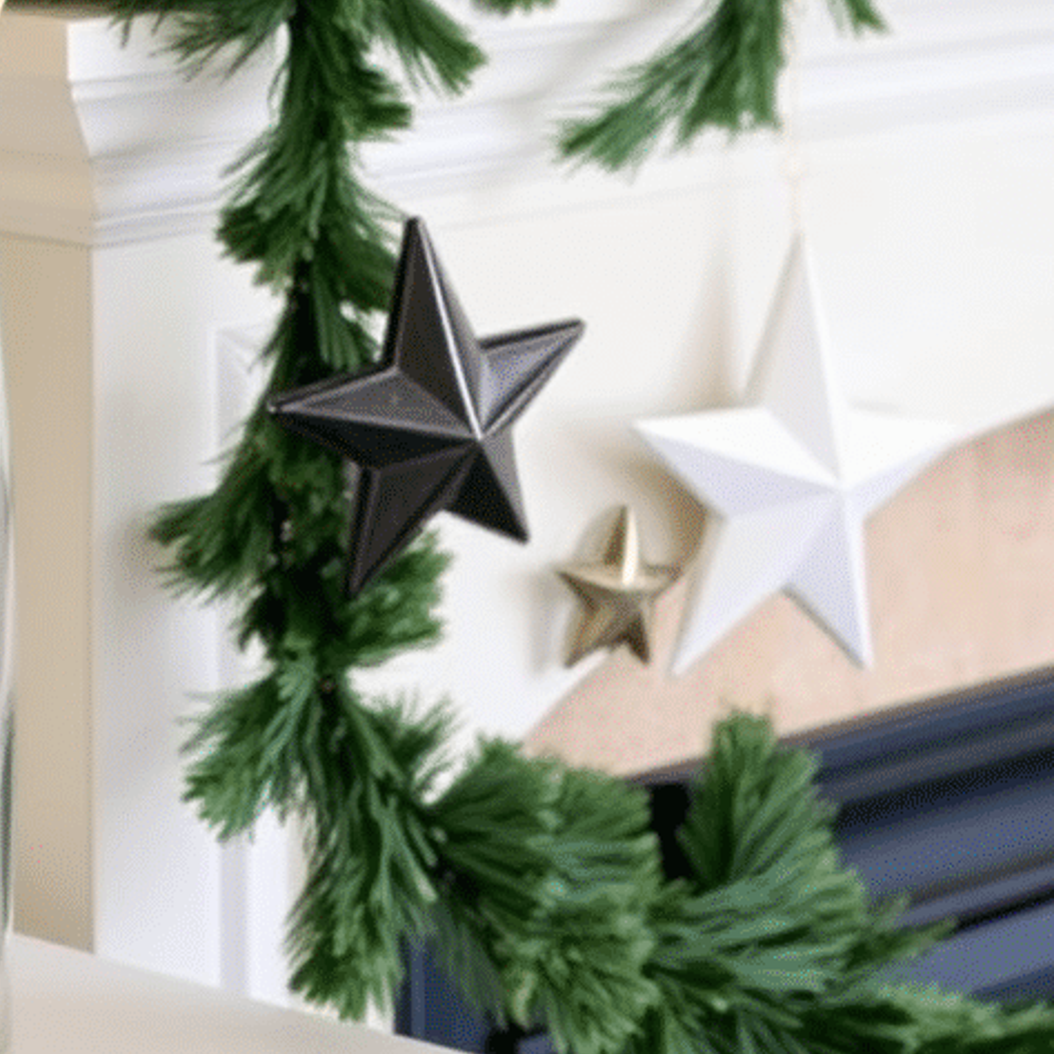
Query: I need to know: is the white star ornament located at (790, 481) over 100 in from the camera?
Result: Nope.
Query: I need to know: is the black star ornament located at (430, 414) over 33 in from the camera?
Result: Yep.
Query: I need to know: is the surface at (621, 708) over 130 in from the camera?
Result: Nope.
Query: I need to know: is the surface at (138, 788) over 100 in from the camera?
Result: Nope.
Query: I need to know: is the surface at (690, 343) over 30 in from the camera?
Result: Yep.
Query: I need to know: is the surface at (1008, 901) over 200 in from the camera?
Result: Nope.
